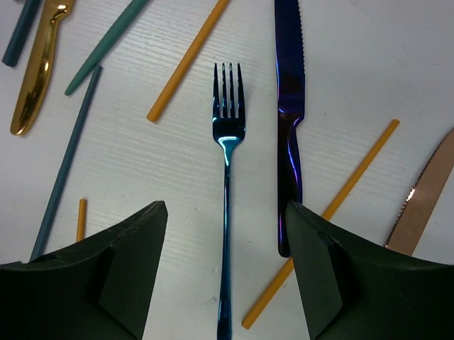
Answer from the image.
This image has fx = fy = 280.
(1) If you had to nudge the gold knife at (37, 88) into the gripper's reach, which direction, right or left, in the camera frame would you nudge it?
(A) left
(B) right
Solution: (B)
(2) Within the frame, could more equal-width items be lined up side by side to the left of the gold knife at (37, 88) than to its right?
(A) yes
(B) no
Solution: (B)
